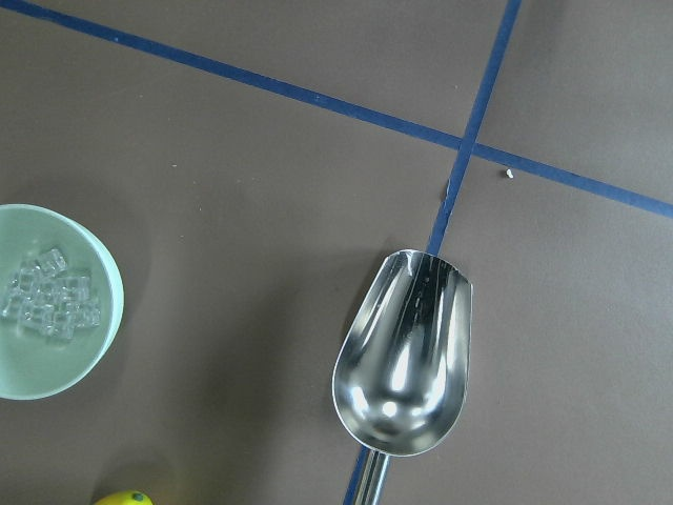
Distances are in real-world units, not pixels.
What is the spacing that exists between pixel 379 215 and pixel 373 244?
24 millimetres

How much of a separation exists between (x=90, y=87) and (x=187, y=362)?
23.1 cm

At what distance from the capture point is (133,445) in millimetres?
393

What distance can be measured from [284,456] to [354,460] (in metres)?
0.057

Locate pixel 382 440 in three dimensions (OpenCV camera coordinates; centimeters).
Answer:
(3.3, 14.1, 36.3)

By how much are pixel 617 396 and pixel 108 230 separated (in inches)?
16.79

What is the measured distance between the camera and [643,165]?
1.246 feet

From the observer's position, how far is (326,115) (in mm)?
382

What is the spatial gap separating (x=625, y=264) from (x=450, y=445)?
0.654 feet

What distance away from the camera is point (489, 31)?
1.238ft

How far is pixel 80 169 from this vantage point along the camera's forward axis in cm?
38.6

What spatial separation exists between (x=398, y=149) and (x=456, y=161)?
0.154 ft

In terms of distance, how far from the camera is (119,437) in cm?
39.3

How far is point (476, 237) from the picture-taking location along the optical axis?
0.384 metres

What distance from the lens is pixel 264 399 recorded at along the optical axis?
390mm

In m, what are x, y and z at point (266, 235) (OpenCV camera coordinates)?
(-0.057, -0.013, 0.386)

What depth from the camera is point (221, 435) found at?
392 mm

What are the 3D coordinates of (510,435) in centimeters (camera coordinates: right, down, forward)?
(13.8, 14.7, 38.9)
